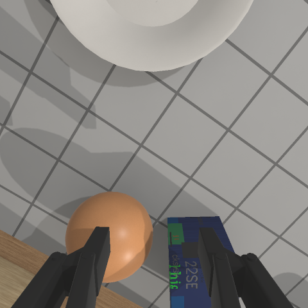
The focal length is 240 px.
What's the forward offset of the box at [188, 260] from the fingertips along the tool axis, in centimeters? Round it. It's 1 centimeter.
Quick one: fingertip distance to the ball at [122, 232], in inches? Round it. Approximately 1 inch.
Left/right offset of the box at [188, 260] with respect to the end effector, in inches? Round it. Just about 1 inch to the right.
